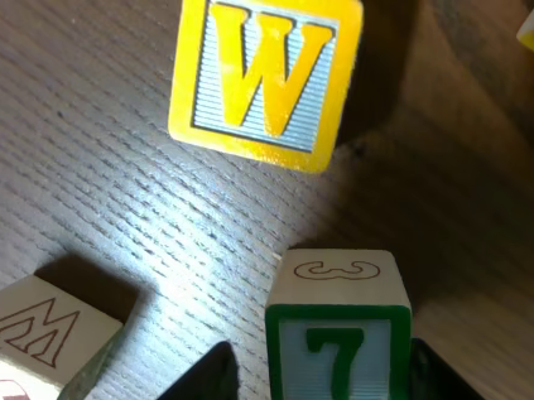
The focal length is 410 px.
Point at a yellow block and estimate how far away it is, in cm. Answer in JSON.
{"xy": [264, 51], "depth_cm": 6.8}
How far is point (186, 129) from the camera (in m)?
0.073
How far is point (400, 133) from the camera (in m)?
0.100
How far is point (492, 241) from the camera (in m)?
0.106
